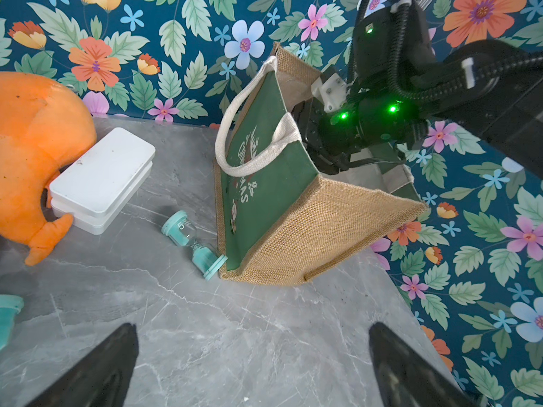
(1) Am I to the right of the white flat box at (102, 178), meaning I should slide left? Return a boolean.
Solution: True
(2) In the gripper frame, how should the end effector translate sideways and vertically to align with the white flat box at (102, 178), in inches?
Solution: It's 7.8in left and 1.1in down in the gripper's frame.
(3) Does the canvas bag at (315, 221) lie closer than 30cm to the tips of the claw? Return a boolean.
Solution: True
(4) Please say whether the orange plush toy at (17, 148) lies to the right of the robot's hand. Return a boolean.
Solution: False
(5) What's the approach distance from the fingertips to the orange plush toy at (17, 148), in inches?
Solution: About 7.8in, forward only.
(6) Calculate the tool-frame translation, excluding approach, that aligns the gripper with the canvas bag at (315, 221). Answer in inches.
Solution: Aligning the claw with the canvas bag at (315, 221) in the tool frame takes 2.7in right and 2.4in down.
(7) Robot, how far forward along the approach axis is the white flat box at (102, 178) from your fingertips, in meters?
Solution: Around 0.222m forward.
